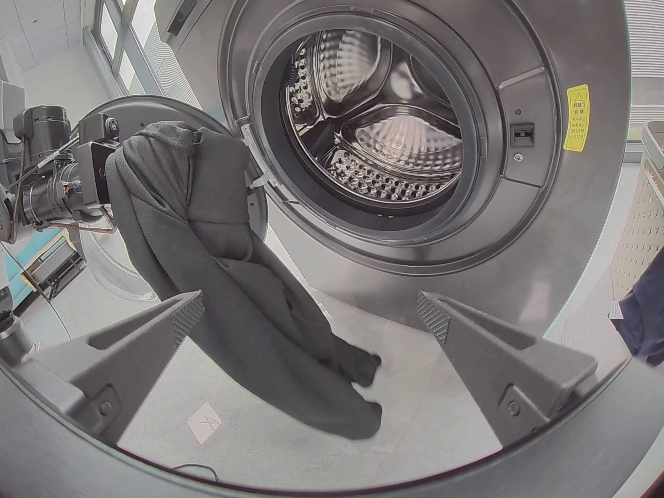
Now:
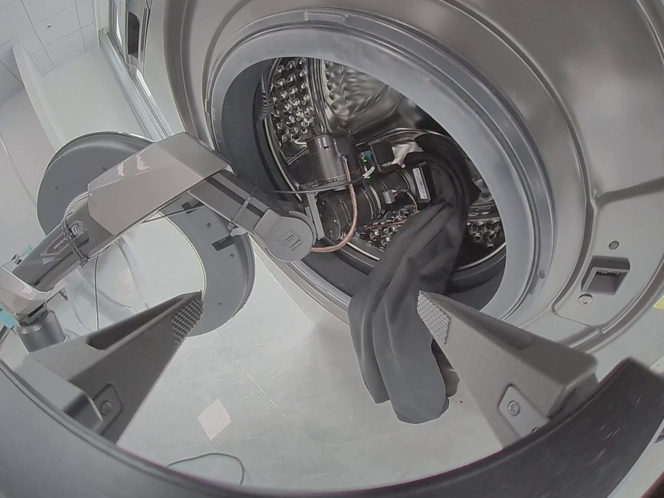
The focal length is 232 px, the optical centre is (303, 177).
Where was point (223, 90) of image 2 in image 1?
[277, 52]
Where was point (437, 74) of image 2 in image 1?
[411, 34]
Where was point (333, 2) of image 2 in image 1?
[364, 3]
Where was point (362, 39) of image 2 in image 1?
[378, 19]
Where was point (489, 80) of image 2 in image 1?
[433, 35]
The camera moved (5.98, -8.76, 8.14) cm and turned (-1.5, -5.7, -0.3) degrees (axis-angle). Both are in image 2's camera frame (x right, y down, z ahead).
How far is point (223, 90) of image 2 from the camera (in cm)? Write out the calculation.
Match in image 1: (277, 52)
Lens distortion: too large to triangulate
Depth ≈ 17.5 cm
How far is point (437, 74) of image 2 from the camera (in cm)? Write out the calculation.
Match in image 1: (411, 34)
Lens distortion: too large to triangulate
Depth ≈ 6.9 cm
